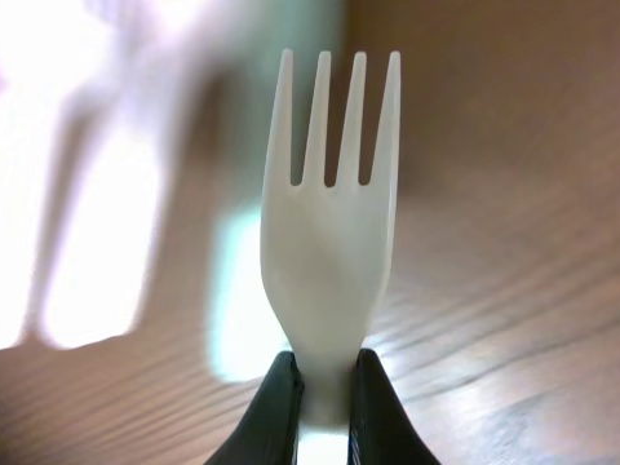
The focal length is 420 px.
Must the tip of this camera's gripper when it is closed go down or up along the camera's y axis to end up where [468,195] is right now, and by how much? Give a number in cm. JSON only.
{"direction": "up", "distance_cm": 4.8}

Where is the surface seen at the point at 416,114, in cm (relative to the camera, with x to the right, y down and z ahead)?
(3.7, -4.1, 14.5)

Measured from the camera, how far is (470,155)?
146mm

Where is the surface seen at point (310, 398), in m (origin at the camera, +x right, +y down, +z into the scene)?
(0.000, 0.037, 0.092)

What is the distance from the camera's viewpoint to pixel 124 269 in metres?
0.169

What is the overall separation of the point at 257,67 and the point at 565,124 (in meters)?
0.108

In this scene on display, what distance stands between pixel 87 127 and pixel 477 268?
0.155 m

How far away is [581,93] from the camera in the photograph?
0.450 ft

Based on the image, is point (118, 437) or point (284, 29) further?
point (118, 437)

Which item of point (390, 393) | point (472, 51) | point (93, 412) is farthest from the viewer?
point (93, 412)

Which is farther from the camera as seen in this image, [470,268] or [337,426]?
[470,268]

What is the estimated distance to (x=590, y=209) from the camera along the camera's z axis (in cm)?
14.6

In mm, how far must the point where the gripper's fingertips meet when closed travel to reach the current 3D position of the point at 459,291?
83

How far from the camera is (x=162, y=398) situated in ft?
0.598

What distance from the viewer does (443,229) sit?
0.501 ft

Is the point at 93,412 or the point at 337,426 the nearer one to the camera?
the point at 337,426

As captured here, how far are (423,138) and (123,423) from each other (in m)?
0.175

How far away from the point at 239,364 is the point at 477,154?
4.88 inches

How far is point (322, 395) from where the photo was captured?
0.092 meters

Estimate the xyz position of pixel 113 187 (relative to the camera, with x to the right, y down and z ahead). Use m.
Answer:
(-0.075, -0.017, 0.162)

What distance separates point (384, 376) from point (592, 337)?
12.0 cm

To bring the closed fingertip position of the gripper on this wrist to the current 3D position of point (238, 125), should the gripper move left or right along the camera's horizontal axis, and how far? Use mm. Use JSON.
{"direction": "left", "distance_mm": 29}

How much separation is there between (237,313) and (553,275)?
122 millimetres

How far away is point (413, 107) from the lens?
0.473 feet

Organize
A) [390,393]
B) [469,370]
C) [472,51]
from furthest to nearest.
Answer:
[469,370], [472,51], [390,393]

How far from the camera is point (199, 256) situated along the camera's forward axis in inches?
6.51

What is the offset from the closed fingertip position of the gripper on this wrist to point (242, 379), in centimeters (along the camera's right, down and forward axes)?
(-3.1, 2.7, 8.1)
